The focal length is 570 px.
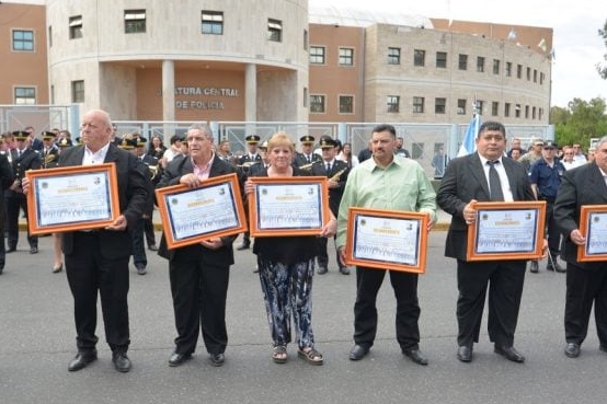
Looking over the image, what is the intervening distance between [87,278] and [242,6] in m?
29.6

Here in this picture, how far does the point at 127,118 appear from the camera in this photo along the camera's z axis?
114 feet

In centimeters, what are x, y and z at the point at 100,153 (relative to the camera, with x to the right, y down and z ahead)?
(-170, -40, 472)

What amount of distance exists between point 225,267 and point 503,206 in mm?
2442

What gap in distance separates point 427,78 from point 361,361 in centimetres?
4356

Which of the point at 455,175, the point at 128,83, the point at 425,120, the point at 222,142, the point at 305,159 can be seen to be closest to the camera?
the point at 455,175

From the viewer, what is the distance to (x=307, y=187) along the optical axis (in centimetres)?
485

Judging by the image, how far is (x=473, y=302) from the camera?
16.9ft

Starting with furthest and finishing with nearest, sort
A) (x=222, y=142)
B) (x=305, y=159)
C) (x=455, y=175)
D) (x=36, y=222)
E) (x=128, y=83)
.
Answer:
(x=128, y=83)
(x=222, y=142)
(x=305, y=159)
(x=455, y=175)
(x=36, y=222)

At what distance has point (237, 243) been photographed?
11.5 meters

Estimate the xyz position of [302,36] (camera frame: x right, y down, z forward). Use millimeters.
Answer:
(-47, -10486, 36296)

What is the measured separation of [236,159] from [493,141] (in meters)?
10.00

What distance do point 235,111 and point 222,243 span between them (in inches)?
1273

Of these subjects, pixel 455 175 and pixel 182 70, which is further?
pixel 182 70

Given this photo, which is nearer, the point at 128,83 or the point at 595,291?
the point at 595,291

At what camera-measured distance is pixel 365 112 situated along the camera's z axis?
44.9 metres

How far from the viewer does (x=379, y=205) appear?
4.98 m

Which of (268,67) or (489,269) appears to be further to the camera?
(268,67)

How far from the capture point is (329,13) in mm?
51332

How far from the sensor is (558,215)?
5.40 metres

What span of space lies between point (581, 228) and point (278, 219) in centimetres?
270

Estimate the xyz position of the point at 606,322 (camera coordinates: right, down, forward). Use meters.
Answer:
(2.75, 1.10, 5.34)

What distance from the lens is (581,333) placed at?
209 inches
